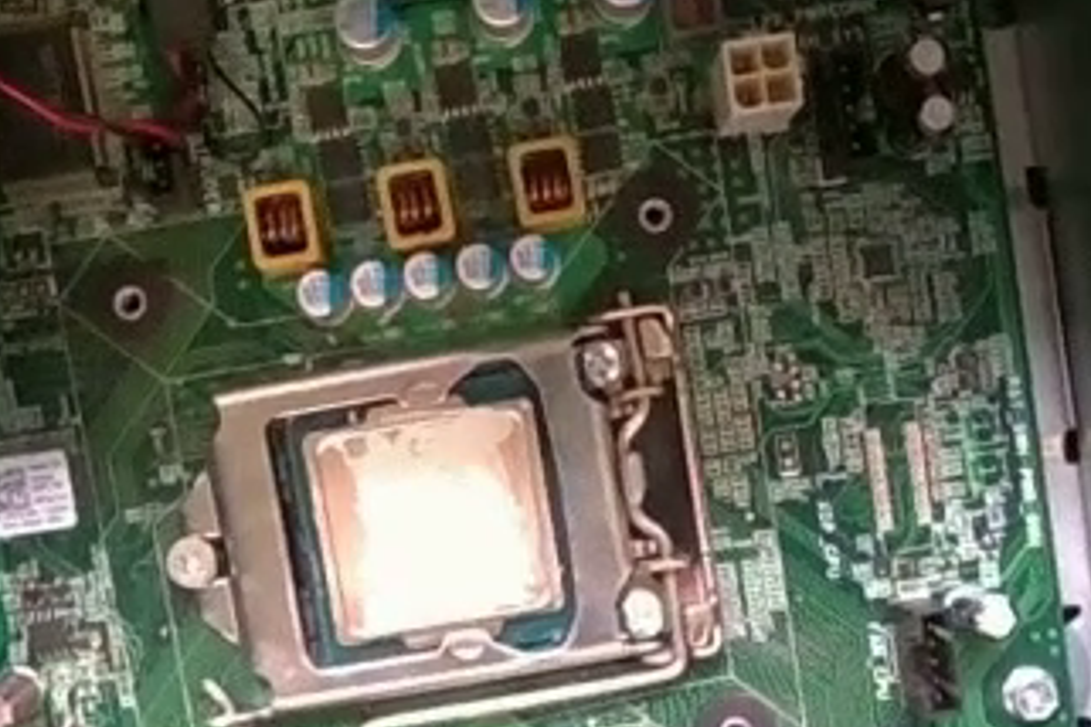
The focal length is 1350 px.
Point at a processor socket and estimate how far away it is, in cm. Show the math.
Position in the image: (470, 521)
Edges: (198, 602), (697, 498)
Apparent size = √((697 − 198)² + (602 − 498)²) = 510 px
Actual size ≈ 7.3 cm
Distance = focal length × actual size / apparent size = 1350 × 7.3 / 510 = 19.3 cm
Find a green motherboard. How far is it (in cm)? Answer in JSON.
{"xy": [545, 293], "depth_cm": 18.9}
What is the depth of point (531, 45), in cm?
18.8
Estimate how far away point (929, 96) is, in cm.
18.2
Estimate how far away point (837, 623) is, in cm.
19.5
